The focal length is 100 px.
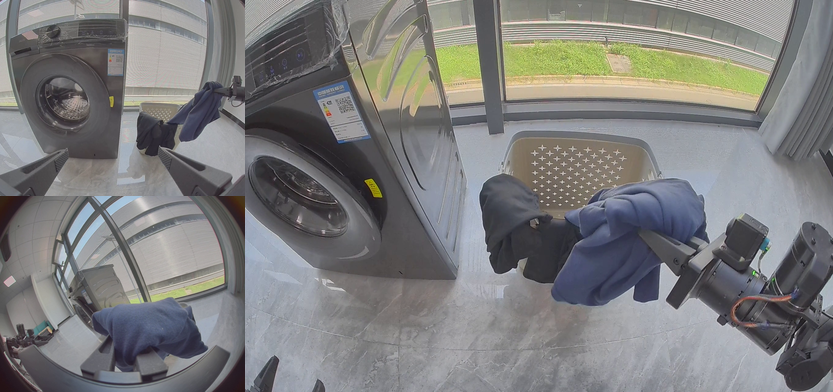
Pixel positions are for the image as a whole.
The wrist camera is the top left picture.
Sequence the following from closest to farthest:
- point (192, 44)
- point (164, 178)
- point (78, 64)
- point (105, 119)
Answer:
point (78, 64) < point (105, 119) < point (164, 178) < point (192, 44)

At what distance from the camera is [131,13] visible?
3.017ft

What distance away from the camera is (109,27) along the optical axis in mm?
325

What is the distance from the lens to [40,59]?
0.30 meters

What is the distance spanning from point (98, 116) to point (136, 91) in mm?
975

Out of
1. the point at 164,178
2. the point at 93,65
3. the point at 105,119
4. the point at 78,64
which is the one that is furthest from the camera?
the point at 164,178

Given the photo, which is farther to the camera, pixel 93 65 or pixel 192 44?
pixel 192 44

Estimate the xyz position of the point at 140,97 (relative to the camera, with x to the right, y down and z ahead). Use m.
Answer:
(0.259, -0.007, 1.390)

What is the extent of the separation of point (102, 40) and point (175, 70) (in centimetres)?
132.0

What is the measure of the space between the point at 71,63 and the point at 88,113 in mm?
246

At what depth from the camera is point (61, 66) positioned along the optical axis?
1.074 feet

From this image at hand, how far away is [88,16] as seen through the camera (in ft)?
2.76

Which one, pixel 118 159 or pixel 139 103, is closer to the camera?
pixel 118 159

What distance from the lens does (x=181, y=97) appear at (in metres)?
1.54

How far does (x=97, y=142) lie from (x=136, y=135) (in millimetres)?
486

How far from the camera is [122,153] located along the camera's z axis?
0.70m

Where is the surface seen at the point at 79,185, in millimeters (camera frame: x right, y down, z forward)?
(-245, 541, 417)

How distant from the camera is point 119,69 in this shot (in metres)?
0.40

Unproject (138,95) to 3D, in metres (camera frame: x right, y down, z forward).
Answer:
(0.229, -0.043, 1.369)

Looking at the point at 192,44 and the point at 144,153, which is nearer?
the point at 144,153

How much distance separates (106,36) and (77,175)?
2.628 feet

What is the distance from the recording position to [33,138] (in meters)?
0.66

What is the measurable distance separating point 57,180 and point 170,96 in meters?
1.70
